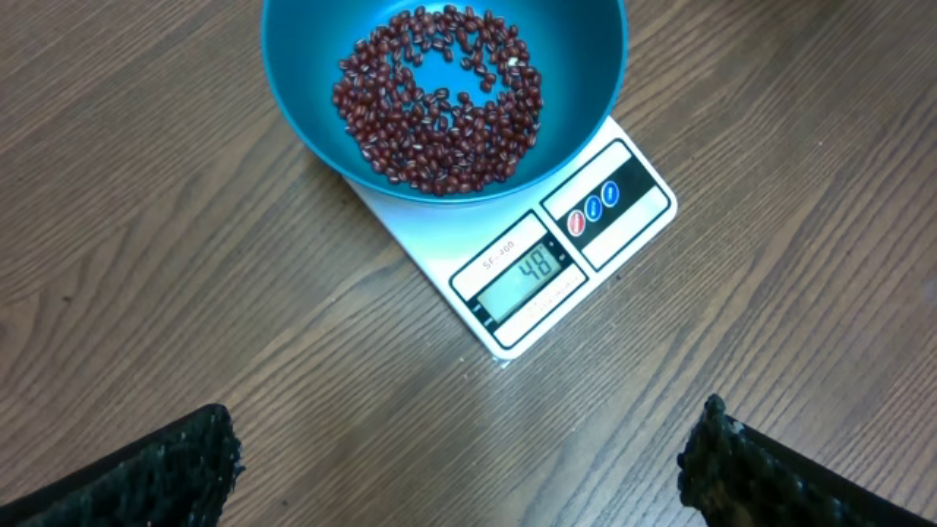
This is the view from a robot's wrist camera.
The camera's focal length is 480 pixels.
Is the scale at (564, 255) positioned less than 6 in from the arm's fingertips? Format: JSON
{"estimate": false}
